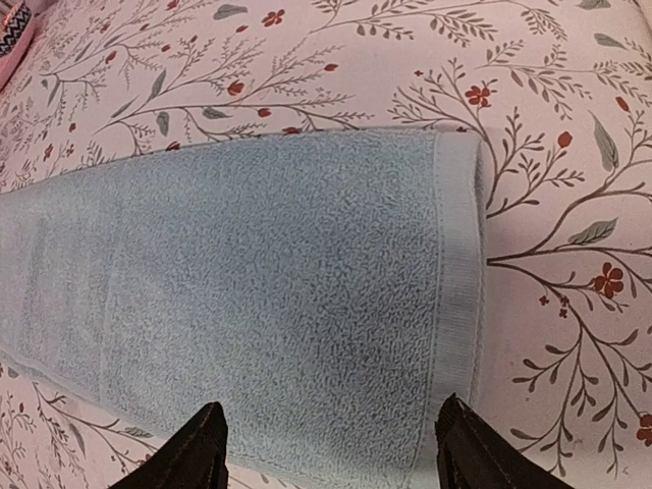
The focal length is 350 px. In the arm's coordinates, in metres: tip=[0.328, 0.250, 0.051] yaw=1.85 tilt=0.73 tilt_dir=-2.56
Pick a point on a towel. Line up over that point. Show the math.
Towel: at (286, 279)
Spot straight below the gripper: (356, 395)
Offset right in the image ≈ -0.030 m
Offset up in the image ≈ 0.050 m
Image right, in the arm's axes = (cos(yaw), sin(yaw)) = (cos(1.85), sin(1.85)) = (-0.276, 0.961)
Image up, in the arm's axes = (-sin(yaw), cos(yaw)) = (-0.961, -0.276)
Move = offset right * image right + offset up * image up = -0.030 * (-0.276, 0.961) + 0.050 * (-0.961, -0.276) = (-0.040, -0.043) m
New position = tip + move = (0.328, 0.250) + (-0.040, -0.043) = (0.288, 0.207) m
Distance to move = sqrt((-0.040)^2 + (-0.043)^2) = 0.059 m
Lined up to begin with (within 0.02 m)? 0.059 >= 0.02, so no
